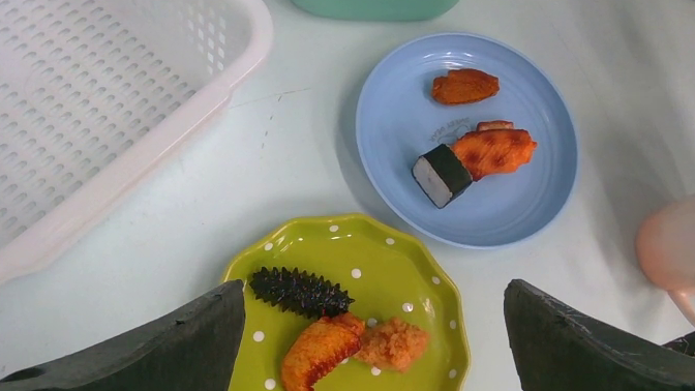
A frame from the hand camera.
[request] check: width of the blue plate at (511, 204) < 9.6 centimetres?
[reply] nope
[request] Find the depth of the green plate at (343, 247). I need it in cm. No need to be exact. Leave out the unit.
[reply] 35
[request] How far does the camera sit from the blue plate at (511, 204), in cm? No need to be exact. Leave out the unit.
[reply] 39
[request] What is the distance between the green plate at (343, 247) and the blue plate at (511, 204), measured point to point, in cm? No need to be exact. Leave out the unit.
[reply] 15
